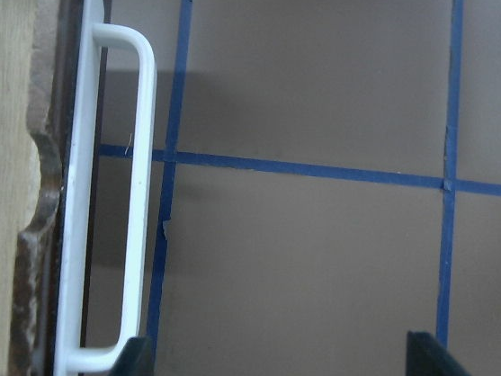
> How long is the handle @ (73, 360) (inches)? Leave out the unit.
6.5
> How broad is the handle @ (73, 360) (inches)? Leave out the unit.
1.4
> Report the depth value at the handle @ (73, 360). (in inches) Leave out the unit.
7.6
